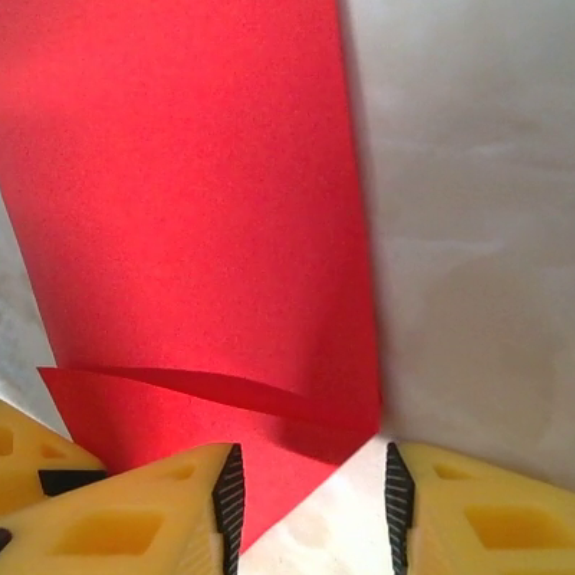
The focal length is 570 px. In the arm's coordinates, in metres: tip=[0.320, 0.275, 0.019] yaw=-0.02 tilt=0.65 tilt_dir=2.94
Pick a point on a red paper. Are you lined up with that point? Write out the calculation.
Red paper: at (150, 59)
Spot straight below the gripper: (340, 447)
Offset right in the image ≈ -0.040 m
Offset up in the image ≈ 0.063 m
Image right, in the arm's axes = (cos(yaw), sin(yaw)) = (cos(-0.02), sin(-0.02)) = (1.000, -0.020)
Image up, in the arm's axes = (-sin(yaw), cos(yaw)) = (0.020, 1.000)
Move = offset right × image right + offset up × image up = -0.040 × (1.000, -0.020) + 0.063 × (0.020, 1.000) = (-0.039, 0.064) m
Target = tip + move = (0.320, 0.275) + (-0.039, 0.064) = (0.281, 0.339) m
Length of the move = √((-0.039)² + 0.064²) = 0.075 m
Lined up (within 0.02 m)? 0.075 ≥ 0.02, so no
